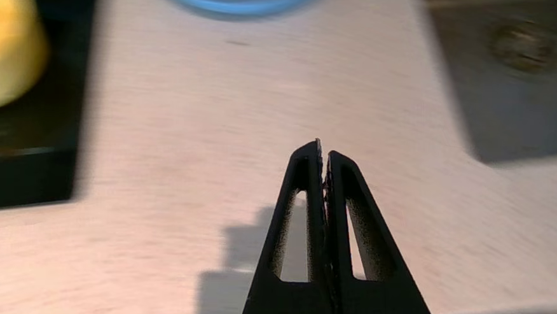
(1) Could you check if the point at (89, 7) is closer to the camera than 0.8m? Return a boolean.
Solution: true
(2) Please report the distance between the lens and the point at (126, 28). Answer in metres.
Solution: 0.365
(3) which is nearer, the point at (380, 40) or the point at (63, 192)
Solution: point at (63, 192)
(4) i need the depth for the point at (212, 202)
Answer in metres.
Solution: 0.292
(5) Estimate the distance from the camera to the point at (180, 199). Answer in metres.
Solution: 0.294
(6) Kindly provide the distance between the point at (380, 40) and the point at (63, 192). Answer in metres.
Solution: 0.279
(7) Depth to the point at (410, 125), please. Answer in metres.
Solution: 0.321
